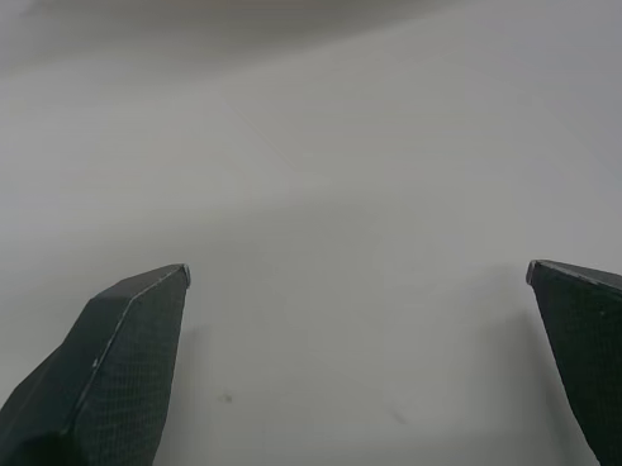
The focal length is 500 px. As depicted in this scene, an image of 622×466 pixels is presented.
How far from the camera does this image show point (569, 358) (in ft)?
0.284

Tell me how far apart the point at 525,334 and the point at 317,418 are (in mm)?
48

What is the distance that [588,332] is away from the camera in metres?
0.080

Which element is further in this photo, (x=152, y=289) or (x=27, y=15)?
(x=27, y=15)

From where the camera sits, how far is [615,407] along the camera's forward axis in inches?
2.90

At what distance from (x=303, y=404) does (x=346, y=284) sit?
0.030 metres

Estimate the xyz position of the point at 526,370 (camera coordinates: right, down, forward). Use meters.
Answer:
(0.045, 0.029, 0.103)

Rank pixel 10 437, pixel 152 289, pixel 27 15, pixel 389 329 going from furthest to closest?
pixel 27 15 > pixel 389 329 > pixel 152 289 > pixel 10 437

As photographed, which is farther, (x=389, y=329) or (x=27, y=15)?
(x=27, y=15)

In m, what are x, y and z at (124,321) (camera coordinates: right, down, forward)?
(-0.026, 0.012, 0.069)

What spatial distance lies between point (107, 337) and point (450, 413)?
69 mm

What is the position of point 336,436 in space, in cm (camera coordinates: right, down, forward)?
(0.5, 4.1, 9.9)

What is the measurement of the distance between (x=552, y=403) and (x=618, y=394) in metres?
0.027

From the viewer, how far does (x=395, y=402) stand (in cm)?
10.2

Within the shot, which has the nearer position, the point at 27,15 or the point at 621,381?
the point at 621,381

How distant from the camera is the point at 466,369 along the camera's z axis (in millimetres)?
105

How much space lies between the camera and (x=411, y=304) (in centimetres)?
11.4

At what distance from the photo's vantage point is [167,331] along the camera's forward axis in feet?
0.288

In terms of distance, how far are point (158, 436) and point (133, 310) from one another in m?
0.023

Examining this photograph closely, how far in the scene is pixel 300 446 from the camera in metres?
0.098

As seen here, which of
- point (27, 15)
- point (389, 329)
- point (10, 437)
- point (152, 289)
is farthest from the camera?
point (27, 15)

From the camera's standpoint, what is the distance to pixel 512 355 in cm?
10.5
